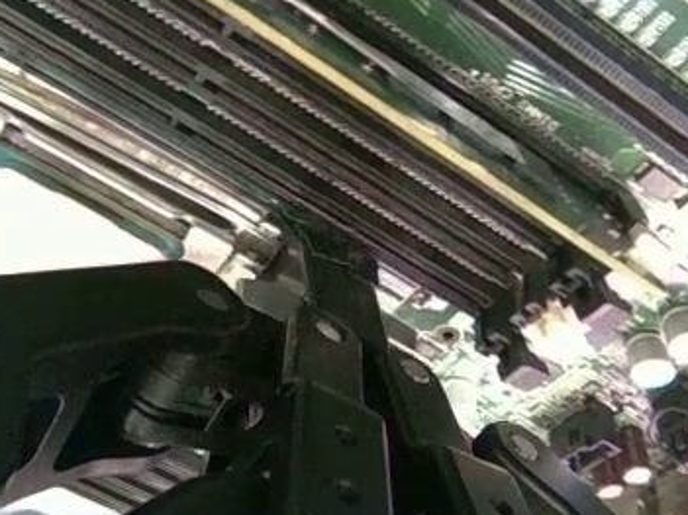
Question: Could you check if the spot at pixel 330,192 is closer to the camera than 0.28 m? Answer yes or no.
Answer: Yes.

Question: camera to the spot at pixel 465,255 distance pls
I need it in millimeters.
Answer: 153 mm.

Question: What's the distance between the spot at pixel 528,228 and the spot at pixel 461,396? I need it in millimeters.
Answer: 51 mm.

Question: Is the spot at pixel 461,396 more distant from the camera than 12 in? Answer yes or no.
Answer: No.

